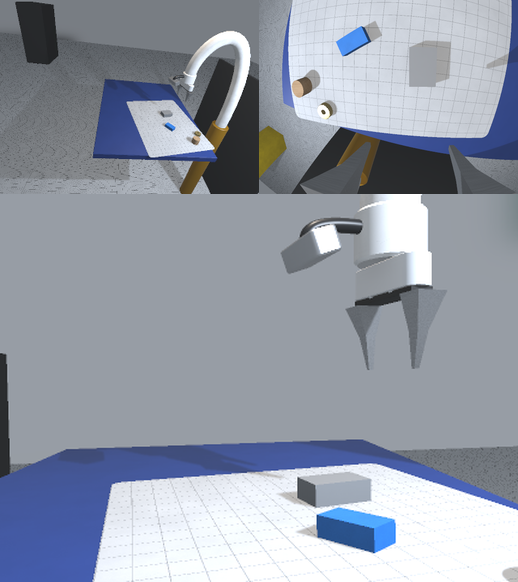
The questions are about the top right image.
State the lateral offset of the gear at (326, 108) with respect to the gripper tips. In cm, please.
left: 16.4 cm
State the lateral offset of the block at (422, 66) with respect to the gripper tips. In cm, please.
right: 1.7 cm
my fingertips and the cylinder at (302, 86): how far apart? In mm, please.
about 228 mm
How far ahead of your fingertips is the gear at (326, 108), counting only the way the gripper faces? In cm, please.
about 11.3 cm
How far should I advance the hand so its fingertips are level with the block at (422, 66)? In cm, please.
about 10.7 cm
